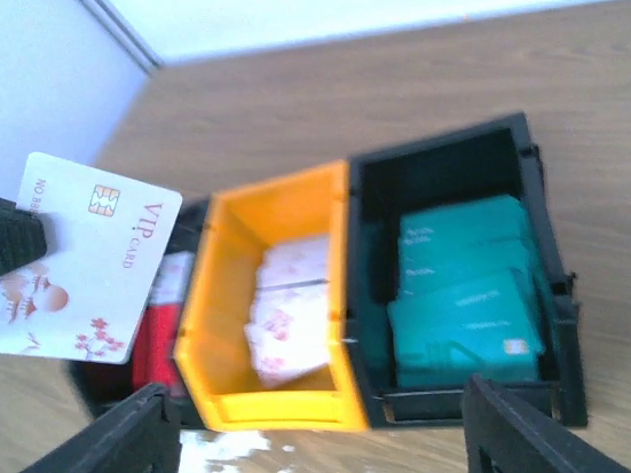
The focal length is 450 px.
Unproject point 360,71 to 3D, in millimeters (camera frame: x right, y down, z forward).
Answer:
(50, -183, 503)

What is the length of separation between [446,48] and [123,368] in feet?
1.44

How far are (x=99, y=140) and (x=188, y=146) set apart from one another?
25.1 centimetres

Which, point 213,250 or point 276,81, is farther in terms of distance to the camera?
point 276,81

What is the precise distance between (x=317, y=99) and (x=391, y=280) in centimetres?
26.6

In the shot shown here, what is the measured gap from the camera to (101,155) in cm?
69.2

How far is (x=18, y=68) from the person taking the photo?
0.65 meters

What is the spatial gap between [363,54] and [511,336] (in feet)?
1.21

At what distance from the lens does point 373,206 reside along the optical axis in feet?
1.08

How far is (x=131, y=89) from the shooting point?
2.570 feet

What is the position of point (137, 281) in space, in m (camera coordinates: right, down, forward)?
(-0.076, 0.019, 0.190)

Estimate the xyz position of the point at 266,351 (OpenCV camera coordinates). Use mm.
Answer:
(-38, 89, 348)

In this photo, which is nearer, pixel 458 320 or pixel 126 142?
pixel 458 320

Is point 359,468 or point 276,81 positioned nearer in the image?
point 359,468

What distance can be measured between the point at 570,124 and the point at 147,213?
1.064 feet

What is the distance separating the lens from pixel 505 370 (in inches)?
10.58

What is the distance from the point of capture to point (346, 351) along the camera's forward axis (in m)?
0.26

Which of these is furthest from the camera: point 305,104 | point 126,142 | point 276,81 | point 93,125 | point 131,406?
point 93,125

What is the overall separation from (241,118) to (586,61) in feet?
1.22

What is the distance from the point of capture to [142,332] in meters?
0.42

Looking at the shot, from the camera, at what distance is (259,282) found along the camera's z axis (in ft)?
1.27

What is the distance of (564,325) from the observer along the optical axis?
0.685 feet

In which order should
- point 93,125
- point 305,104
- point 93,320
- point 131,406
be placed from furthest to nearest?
point 93,125 > point 305,104 > point 93,320 > point 131,406
